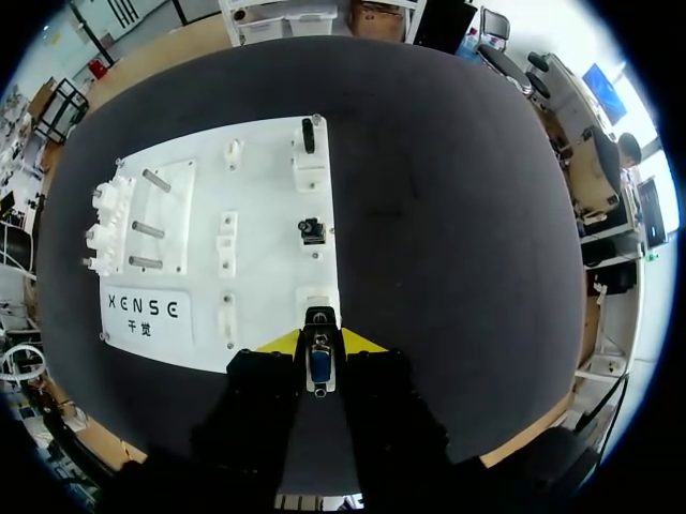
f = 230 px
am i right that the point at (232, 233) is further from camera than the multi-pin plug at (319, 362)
Yes.
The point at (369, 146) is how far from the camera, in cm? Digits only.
21.7
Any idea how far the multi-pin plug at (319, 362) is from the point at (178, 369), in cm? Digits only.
18.5
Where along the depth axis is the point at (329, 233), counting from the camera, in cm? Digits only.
19.1
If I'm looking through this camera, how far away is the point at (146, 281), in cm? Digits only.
17.6
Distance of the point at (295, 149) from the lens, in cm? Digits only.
18.2
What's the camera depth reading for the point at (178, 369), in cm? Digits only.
17.0
